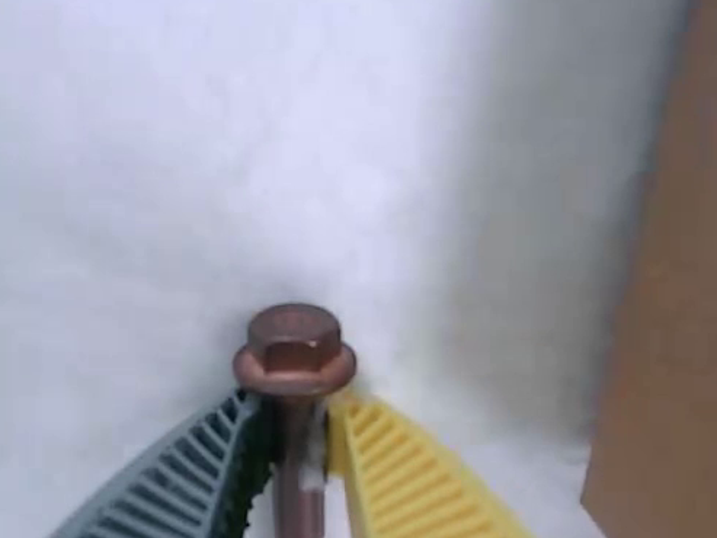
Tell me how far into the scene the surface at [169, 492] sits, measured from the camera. around 9.5cm
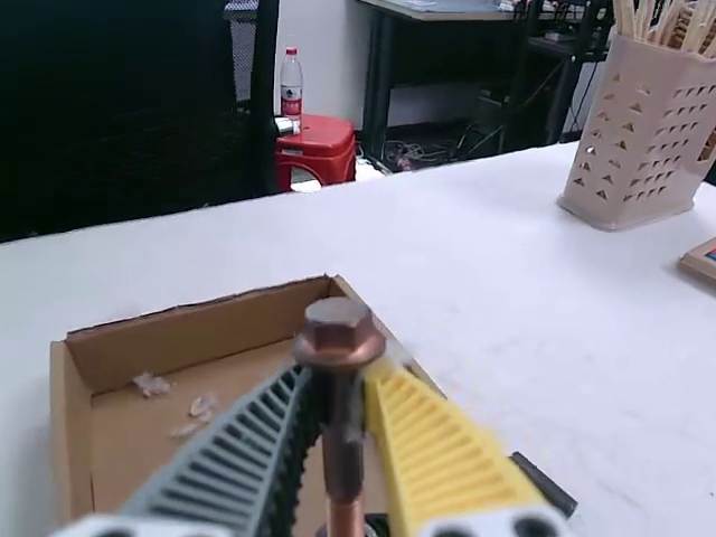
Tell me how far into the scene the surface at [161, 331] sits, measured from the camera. around 32.1cm
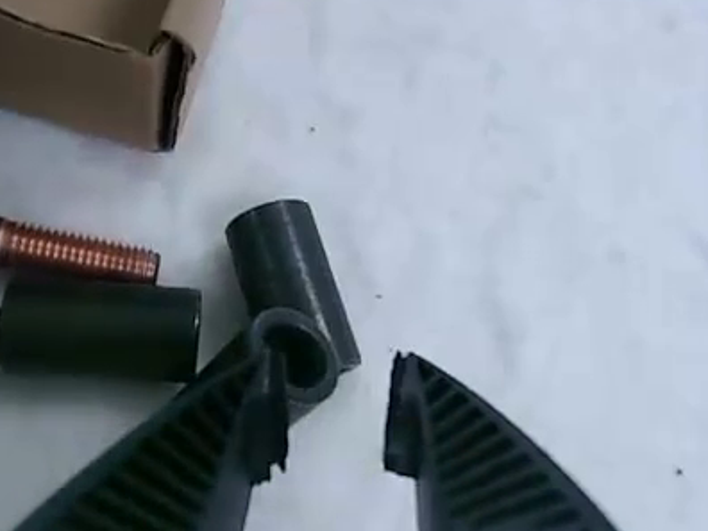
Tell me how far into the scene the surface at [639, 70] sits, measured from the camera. around 21.3cm
